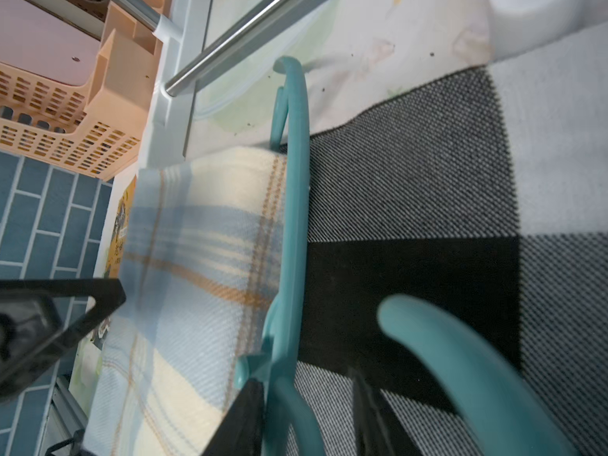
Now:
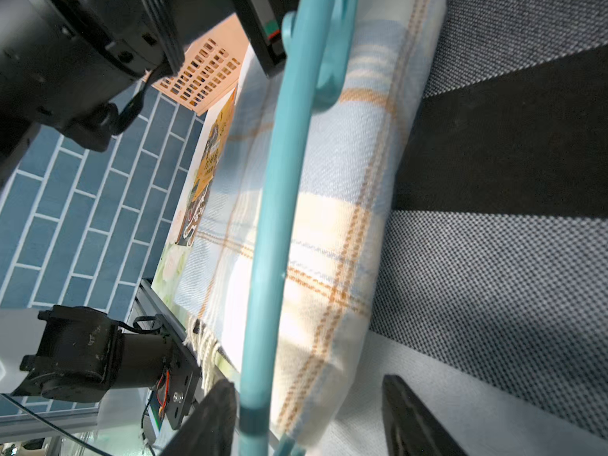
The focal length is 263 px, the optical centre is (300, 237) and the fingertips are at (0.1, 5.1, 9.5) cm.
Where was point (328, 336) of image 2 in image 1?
out of view
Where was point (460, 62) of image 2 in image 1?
[330, 214]
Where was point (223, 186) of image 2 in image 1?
[123, 312]
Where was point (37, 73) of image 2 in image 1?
out of view
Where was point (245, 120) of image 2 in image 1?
[138, 238]
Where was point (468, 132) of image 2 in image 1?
[341, 292]
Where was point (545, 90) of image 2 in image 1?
[393, 266]
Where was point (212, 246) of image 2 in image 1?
[120, 376]
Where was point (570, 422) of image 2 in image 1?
out of view
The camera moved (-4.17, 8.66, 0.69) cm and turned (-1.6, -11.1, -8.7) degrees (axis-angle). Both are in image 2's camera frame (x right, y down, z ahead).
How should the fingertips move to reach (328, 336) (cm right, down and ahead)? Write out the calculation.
Match in image 1: out of view, so can't triangulate
Depth: about 12.9 cm
Right of the camera: about 1.4 cm
Down from the camera: about 4.5 cm
From the fingertips = (right, down, depth) - fingertips = (1.4, 4.5, 12.9) - (0.1, 5.1, 9.5) = (1.3, -0.6, 3.4) cm
If I closed now, would that point be between the fingertips? no
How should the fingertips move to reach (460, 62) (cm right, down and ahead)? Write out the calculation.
Match in image 1: (330, 214)
Lens distortion: small
Without the rotation = (330, 214) rotated by (1.6, 11.1, 8.7) degrees = (387, 214)
Parallax in y = 214 - 62 = 152 px
Pixels from centre = 214 - 237 = -23 px
Depth = (focal length * move down - pixels from centre * move ahead) / parallax = (263 * 8.66 - (-23) * 0.69) / 152 = (2277.58 - (-15.87)) / 152 = 2293.45 / 152 = 15.1 cm
Right of the camera: about 9.1 cm
Down from the camera: about -9.4 cm
From the fingertips = (right, down, depth) - fingertips = (9.1, -9.4, 15.1) - (0.1, 5.1, 9.5) = (9.0, -14.5, 5.6) cm
If I closed now, would that point be between the fingertips? no
